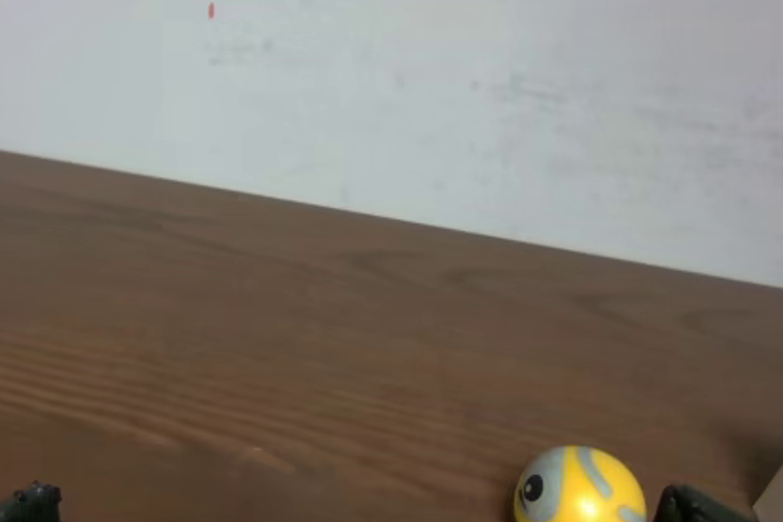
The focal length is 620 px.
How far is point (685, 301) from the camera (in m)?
0.55
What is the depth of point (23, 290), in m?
0.43
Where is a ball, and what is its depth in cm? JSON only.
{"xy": [577, 498], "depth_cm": 26.4}
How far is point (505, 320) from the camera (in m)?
0.48
